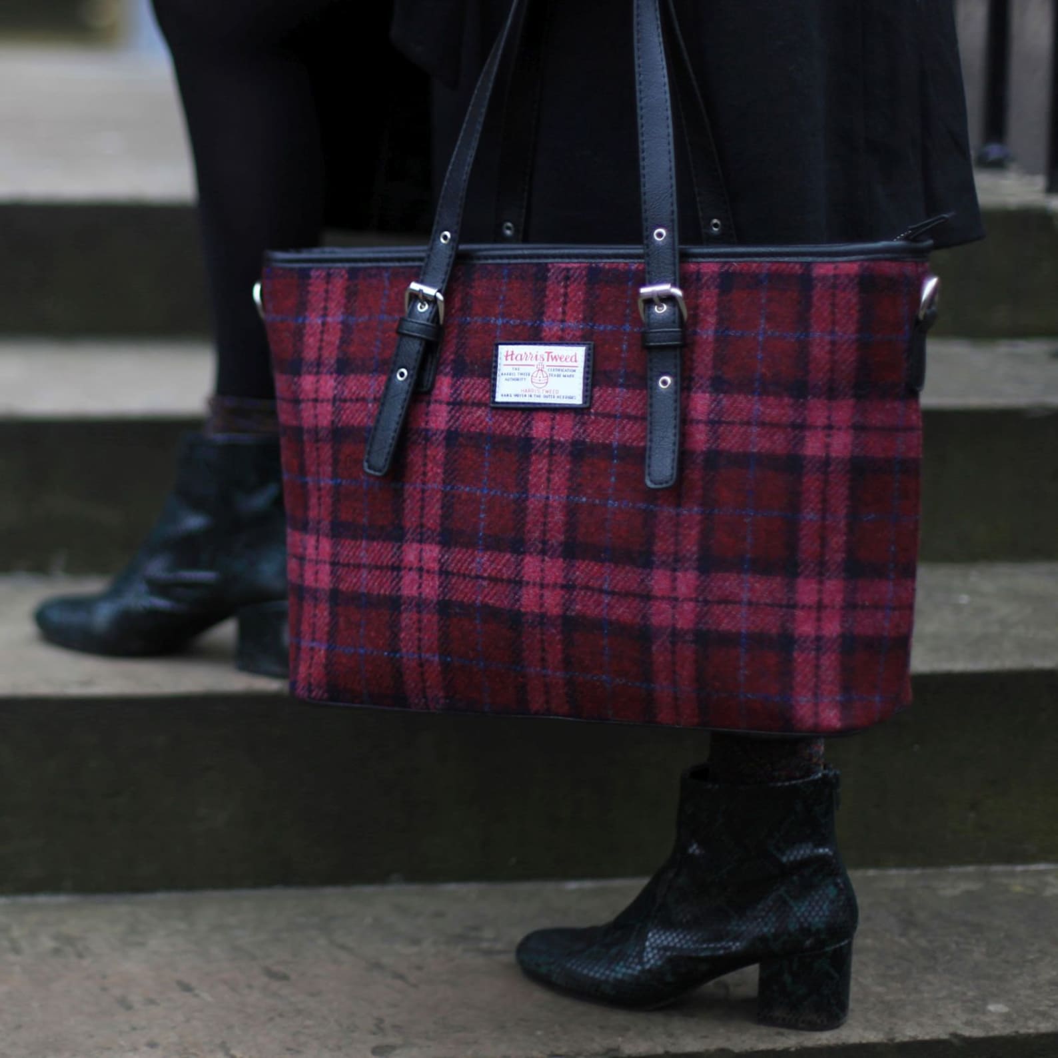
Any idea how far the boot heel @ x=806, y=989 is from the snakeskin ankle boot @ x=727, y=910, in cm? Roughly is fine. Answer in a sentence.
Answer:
The distance is about 8 centimeters.
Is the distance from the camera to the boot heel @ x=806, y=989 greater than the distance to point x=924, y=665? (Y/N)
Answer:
N
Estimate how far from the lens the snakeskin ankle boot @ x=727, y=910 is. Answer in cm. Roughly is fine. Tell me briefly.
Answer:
Estimated at 155 centimeters.
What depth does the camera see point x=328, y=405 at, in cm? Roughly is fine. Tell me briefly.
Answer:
About 148 centimeters from the camera.
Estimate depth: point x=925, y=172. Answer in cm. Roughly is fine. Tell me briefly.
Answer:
About 152 centimeters from the camera.
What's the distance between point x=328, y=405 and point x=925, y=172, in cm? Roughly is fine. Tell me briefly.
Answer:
Just about 43 centimeters.
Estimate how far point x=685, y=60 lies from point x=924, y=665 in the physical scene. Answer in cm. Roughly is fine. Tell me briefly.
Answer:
Roughly 60 centimeters in a straight line.
